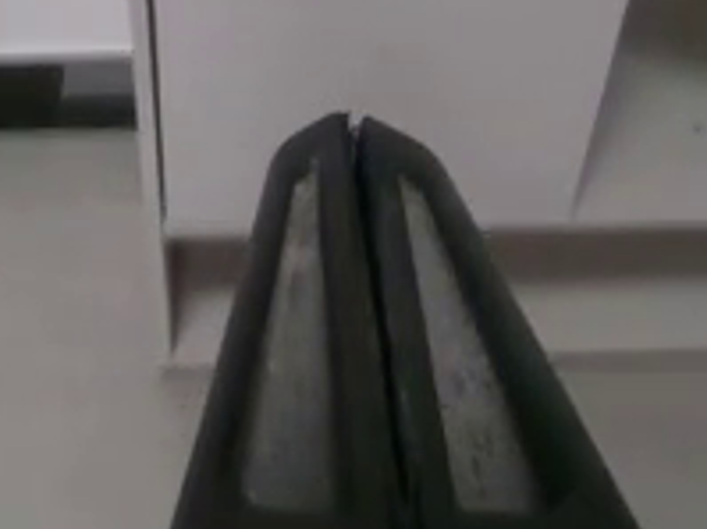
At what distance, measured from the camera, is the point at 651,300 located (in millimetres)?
877

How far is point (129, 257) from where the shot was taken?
88.4 centimetres

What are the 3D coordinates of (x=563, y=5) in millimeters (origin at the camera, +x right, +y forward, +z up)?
(110, 622, 139)

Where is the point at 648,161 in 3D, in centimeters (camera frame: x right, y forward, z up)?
(19.8, 80.4, 7.1)

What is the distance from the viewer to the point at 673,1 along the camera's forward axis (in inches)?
36.31

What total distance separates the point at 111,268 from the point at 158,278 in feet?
0.54

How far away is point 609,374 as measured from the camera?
859 millimetres

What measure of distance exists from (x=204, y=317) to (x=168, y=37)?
260mm

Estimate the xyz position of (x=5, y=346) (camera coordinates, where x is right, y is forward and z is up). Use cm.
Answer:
(-25.3, 82.0, -5.9)

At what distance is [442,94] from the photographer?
0.65m

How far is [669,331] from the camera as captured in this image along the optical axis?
86.4cm

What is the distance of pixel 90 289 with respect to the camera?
86.0 centimetres

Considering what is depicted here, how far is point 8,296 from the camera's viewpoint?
853 millimetres

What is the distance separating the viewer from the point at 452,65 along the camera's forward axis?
2.098 ft
